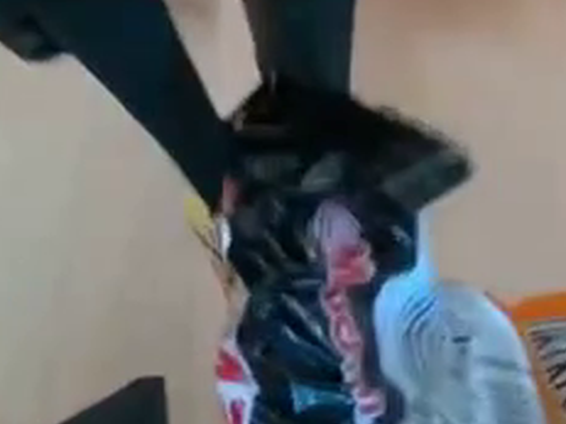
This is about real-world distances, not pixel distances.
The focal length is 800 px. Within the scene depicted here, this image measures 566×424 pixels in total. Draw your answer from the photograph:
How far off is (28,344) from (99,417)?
0.559 feet

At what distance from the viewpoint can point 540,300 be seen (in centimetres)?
21.5

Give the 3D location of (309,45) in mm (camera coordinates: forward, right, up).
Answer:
(150, 5, 30)

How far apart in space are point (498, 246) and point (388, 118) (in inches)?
5.41

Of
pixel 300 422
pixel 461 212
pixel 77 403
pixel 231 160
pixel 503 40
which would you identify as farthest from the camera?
pixel 503 40

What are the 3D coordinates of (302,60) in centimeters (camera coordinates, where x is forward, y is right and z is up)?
(15.0, 0.4, 2.8)

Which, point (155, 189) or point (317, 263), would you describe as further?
point (155, 189)

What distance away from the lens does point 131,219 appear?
27.6 centimetres

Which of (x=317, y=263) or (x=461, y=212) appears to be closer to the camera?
(x=317, y=263)

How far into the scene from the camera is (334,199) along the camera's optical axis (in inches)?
5.20

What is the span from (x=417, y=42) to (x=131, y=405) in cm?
24.9

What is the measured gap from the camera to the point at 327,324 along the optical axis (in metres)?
0.127

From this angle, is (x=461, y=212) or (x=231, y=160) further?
(x=461, y=212)

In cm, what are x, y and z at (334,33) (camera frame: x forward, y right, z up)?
(15.1, 1.0, 3.3)

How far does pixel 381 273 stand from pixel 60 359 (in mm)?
148

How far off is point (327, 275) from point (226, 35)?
216 mm

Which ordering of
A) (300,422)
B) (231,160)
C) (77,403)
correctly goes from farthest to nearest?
(77,403) > (231,160) > (300,422)

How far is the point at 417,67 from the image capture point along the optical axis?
0.310 m

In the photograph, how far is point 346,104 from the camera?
14.0cm

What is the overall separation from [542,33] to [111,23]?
22.5cm

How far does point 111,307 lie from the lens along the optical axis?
25.6 centimetres

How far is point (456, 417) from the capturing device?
0.129 metres

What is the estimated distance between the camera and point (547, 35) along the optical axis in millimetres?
316
